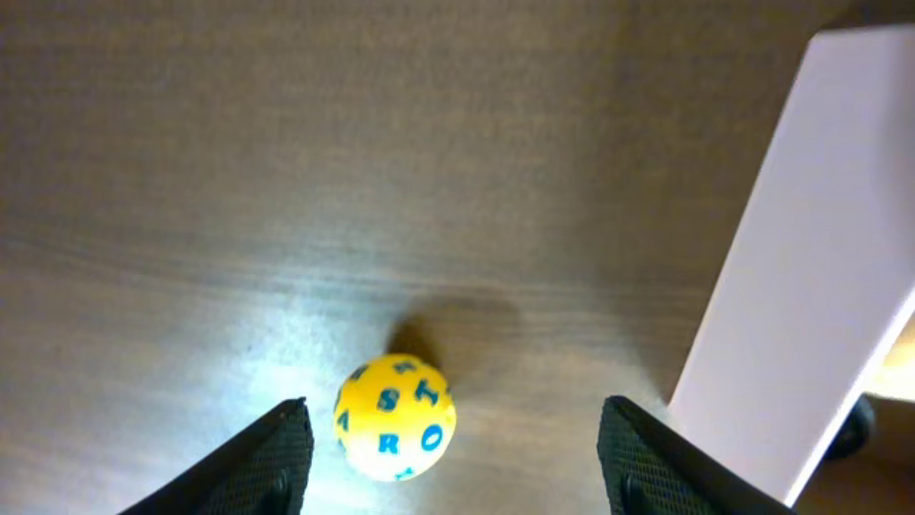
**Quick check: the yellow lettered ball wider than 30 mm? Yes or no?**
yes

**depth of the yellow lettered ball**
roughly 226 mm

